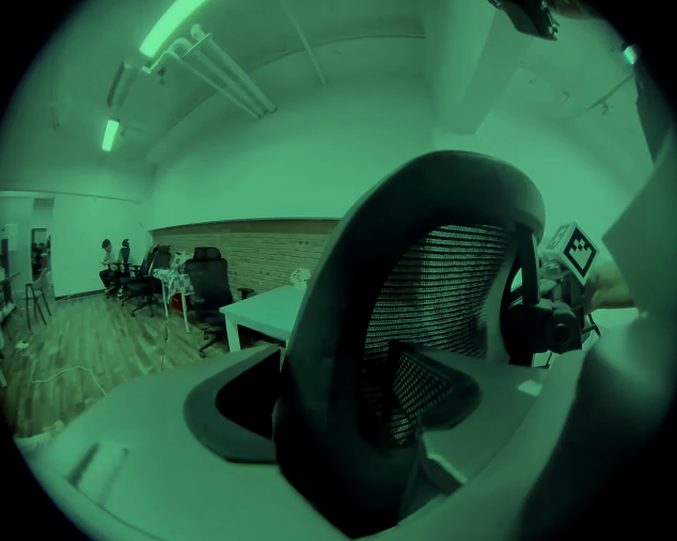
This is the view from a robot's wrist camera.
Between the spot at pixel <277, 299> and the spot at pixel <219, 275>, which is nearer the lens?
spot at pixel <277, 299>
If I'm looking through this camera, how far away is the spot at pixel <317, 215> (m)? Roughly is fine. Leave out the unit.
1.4
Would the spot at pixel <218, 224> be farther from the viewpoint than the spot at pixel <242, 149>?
yep
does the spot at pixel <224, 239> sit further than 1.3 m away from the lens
yep
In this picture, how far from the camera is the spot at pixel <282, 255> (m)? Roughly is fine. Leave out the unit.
1.7
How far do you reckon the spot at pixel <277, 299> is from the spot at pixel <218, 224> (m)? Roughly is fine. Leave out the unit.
1.6
